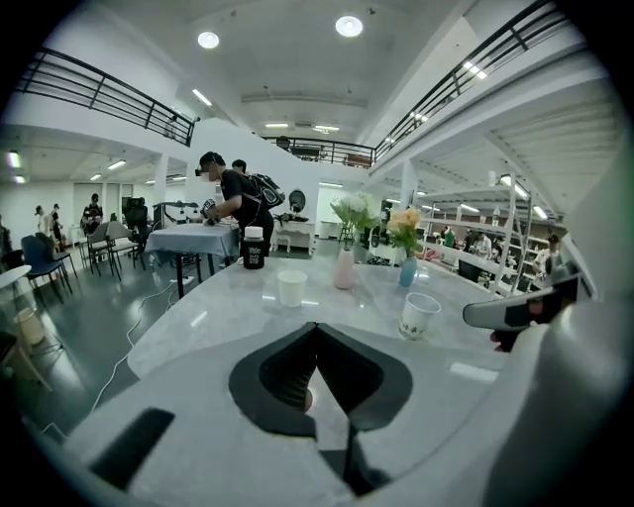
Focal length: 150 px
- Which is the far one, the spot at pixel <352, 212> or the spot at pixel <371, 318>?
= spot at pixel <352, 212>
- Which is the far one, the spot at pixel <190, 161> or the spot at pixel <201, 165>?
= spot at pixel <190, 161>
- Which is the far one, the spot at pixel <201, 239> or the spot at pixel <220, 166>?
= spot at pixel <220, 166>
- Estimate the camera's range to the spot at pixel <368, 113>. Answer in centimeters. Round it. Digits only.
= 392
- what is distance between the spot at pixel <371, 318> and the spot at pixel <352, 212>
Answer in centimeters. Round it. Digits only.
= 30
